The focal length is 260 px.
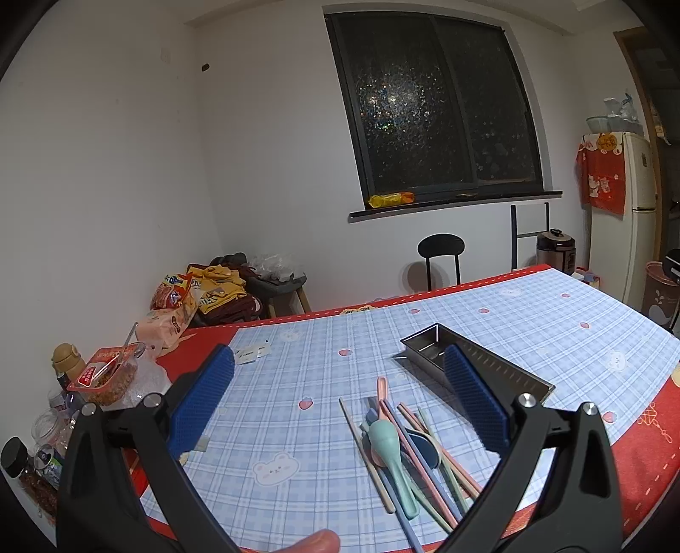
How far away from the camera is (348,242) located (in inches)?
56.77

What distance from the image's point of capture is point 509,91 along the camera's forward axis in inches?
49.61

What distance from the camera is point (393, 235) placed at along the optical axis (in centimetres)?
143.6

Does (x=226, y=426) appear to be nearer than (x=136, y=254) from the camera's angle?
Yes

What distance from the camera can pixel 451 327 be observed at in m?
0.550

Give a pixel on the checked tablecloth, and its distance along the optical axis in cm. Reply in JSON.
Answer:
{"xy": [298, 383], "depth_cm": 46.8}

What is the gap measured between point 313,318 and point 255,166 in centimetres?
100.7

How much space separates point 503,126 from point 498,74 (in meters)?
0.438

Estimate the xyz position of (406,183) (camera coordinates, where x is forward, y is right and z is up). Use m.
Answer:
(1.462, 0.390, 0.529)

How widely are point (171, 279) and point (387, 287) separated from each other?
3.736ft

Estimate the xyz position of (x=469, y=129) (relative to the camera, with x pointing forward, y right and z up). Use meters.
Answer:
(1.372, 0.842, 0.939)

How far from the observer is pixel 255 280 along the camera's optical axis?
1133mm

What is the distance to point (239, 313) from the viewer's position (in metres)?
0.915

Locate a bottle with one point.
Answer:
(69, 361)

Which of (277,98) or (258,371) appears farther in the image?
(277,98)

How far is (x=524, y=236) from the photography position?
4.714ft

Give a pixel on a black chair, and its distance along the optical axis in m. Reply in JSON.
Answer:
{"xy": [441, 245], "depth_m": 1.258}

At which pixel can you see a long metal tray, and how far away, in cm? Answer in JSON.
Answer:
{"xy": [502, 366], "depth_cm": 35.1}

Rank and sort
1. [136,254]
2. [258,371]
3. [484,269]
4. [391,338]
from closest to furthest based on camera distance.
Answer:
1. [258,371]
2. [391,338]
3. [136,254]
4. [484,269]

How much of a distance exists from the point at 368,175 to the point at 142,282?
1249 mm

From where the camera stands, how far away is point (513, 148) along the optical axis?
55.41 inches
